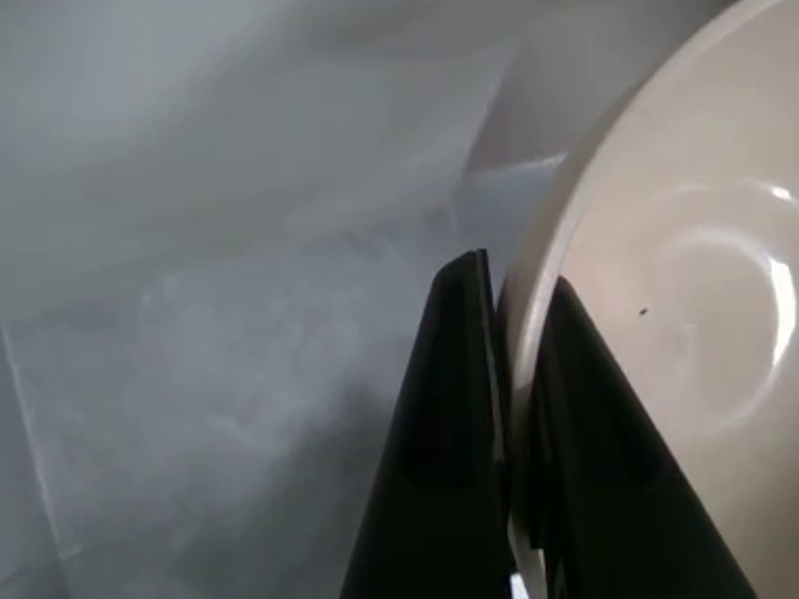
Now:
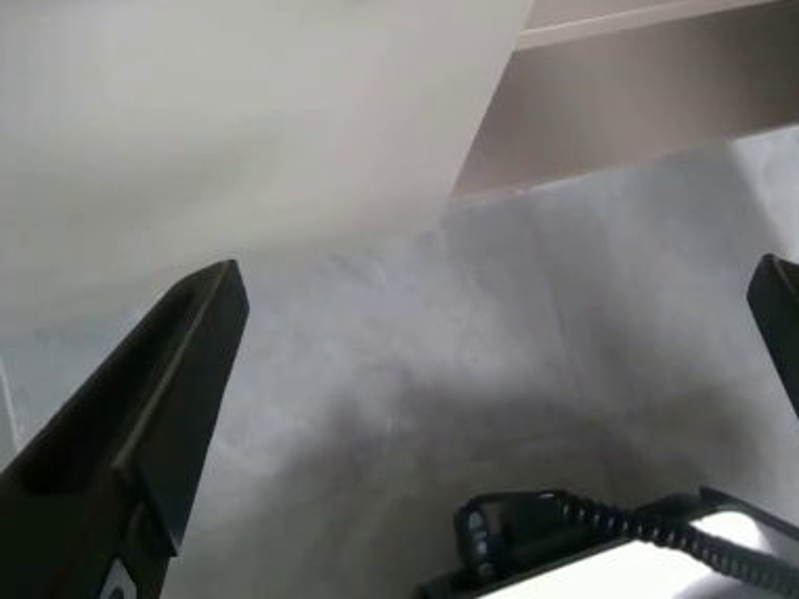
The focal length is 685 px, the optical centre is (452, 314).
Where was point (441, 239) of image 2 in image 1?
[452, 216]
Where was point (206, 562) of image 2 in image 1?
[219, 544]
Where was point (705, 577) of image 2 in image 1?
hidden
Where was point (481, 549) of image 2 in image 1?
hidden
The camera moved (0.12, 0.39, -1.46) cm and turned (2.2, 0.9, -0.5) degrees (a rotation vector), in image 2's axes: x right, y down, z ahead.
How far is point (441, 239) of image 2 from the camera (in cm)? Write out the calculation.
Same point in image 1: (452, 216)
Lens distortion: small
Corrected for the turn = (452, 216) rotated by (-2.2, -0.9, 0.5) degrees = (442, 243)
Parallax in y = 243 - 239 = 4 px, too small to triangulate
Depth by eye ≈ 70.8 cm
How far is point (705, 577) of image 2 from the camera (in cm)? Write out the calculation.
Same point in image 1: hidden, so can't triangulate
Depth by eye ≈ 48.0 cm
